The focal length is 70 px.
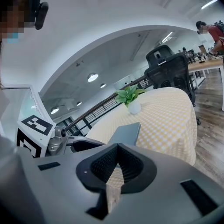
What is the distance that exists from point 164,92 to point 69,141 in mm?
650

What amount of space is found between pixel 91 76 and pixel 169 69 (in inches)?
103.38

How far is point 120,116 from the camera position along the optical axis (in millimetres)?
583

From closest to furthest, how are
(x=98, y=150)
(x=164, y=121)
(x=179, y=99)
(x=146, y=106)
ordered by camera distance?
(x=98, y=150)
(x=164, y=121)
(x=179, y=99)
(x=146, y=106)

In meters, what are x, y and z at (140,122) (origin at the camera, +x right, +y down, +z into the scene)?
(0.149, 0.055, 0.329)

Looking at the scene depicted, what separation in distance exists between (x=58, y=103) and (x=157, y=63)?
527.1 cm

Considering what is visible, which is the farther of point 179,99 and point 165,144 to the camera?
point 179,99

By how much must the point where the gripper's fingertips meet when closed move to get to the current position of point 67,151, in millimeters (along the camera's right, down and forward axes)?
(-93, 27, 1)

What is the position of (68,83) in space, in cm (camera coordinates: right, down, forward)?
(-246.8, -161.2, 321.8)

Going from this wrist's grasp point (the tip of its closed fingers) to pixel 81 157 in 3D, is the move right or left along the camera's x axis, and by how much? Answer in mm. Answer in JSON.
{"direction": "left", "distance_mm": 38}

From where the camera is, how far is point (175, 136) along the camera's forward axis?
5.56 inches

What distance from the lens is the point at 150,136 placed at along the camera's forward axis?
211mm

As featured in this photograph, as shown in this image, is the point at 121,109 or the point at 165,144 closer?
the point at 165,144

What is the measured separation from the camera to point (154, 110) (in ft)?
1.08

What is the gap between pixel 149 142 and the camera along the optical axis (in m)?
0.19

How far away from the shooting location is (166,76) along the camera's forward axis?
544 mm

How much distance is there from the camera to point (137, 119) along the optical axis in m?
0.37

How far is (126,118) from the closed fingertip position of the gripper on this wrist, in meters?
0.38

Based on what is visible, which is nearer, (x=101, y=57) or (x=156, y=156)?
(x=156, y=156)

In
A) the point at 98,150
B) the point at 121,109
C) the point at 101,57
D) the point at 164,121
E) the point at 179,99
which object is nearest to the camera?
the point at 98,150

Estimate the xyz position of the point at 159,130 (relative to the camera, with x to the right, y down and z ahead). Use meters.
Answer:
(0.174, 0.069, 0.207)

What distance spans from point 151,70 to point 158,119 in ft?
2.15

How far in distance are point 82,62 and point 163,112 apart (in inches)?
146.08

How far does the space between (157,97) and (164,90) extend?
0.14m

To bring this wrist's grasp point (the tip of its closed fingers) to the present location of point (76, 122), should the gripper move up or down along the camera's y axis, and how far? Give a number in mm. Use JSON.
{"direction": "down", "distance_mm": 173}

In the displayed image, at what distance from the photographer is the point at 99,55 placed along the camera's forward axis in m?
2.75

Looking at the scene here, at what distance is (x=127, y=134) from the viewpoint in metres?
0.29
